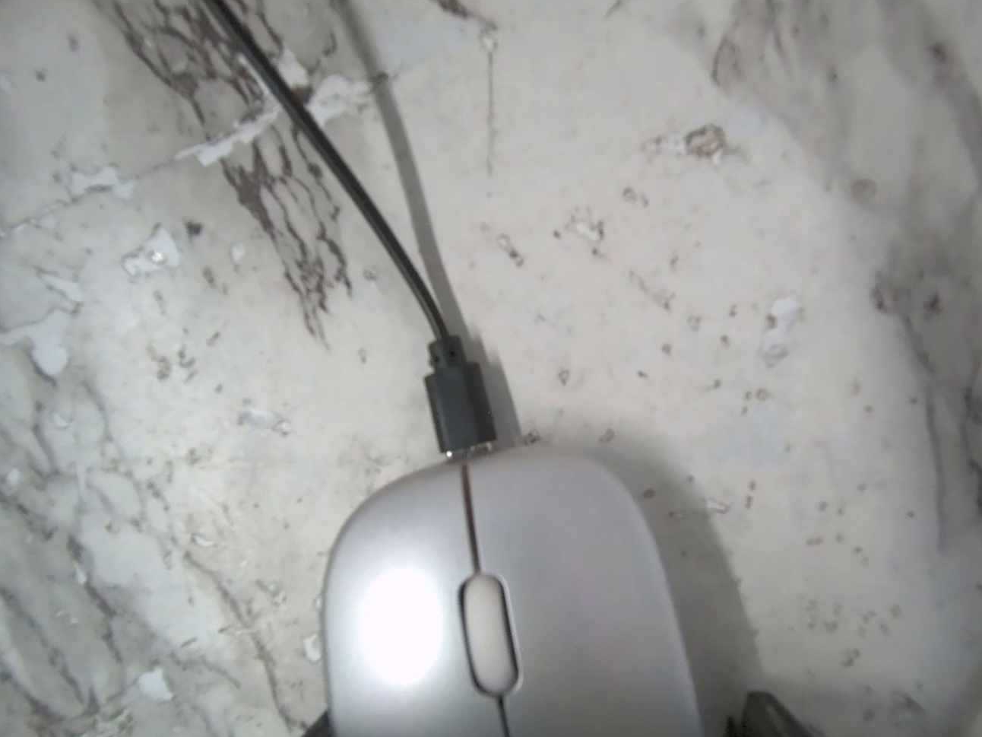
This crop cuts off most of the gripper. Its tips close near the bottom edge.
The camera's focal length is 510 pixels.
Input: Find the depth of the silver wireless mouse.
Output: roughly 7.4 cm
Input: The black plug @ 455,382: still ahead of the fingertips after they advance 3.7 cm in the direction they face? Reply YES or NO.
Output: NO
Input: Check whether the black plug @ 455,382 lies right of the TCP. Reply YES or NO.
Output: NO
Input: Need the vertical delta between the gripper's pointing axis and the silver wireless mouse in tool coordinates.
Output: 2.4 cm up
